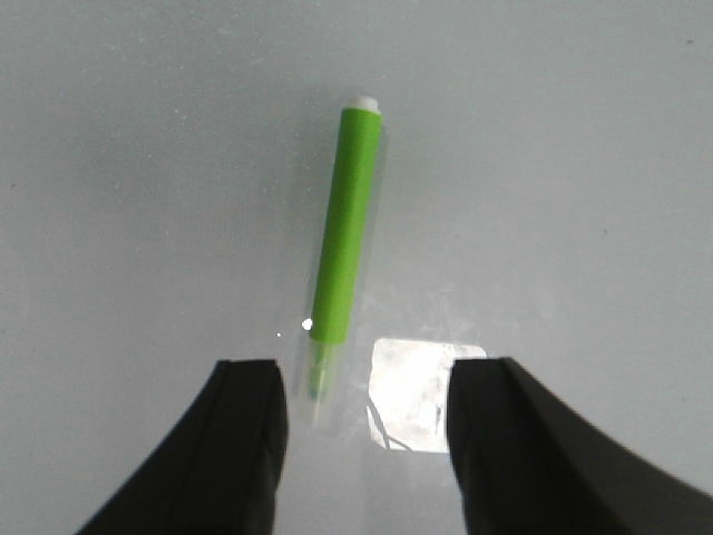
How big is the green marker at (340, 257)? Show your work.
Actual size ≈ 13.8 cm
Edges: (316, 419), (364, 98)
Size in the image = √((364 - 316)² + (419 - 98)²) = 325 px
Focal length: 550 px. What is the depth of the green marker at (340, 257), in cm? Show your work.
Depth = focal length · actual size / size in the image = 550 · 13.8 / 325 = 23.4 cm
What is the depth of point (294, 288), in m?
0.233
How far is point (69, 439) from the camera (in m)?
0.234
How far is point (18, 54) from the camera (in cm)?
21.9
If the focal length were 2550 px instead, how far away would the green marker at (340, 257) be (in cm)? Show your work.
Depth = focal length · actual size / size in the image = 2550 · 13.8 / 325 = 108.3 cm
